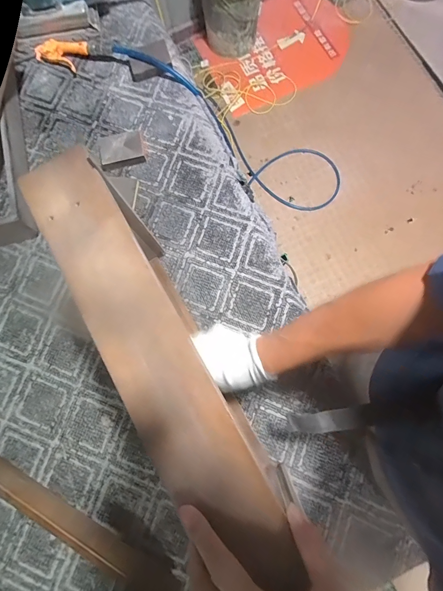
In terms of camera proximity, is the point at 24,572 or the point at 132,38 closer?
the point at 24,572

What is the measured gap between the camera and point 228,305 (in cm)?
63.6

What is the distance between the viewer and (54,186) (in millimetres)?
308

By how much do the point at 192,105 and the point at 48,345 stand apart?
25.61 inches

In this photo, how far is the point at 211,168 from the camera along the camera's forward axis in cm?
70.1

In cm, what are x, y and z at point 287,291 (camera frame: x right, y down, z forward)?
(14.0, -0.7, 63.8)

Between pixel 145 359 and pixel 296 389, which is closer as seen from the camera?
pixel 145 359

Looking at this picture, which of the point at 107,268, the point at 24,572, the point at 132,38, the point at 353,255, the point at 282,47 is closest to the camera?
the point at 107,268

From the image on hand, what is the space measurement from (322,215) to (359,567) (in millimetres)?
1327

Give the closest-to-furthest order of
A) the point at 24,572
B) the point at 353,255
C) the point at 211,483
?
the point at 211,483 → the point at 24,572 → the point at 353,255

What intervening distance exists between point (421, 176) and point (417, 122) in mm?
296

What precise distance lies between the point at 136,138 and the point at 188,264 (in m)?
0.33

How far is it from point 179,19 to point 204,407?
2195mm

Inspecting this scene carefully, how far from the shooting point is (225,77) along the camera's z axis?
5.500ft

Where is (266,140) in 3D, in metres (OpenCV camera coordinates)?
(0.240, -0.830, 1.604)

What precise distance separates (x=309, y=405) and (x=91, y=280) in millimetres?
491

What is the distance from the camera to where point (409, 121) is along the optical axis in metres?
1.56

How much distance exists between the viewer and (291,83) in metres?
1.65

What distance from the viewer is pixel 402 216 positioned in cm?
148.3

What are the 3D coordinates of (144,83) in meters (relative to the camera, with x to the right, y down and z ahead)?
(-0.192, -0.531, 0.749)

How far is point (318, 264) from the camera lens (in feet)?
4.82

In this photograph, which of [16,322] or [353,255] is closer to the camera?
[16,322]

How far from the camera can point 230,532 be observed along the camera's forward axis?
24.1cm
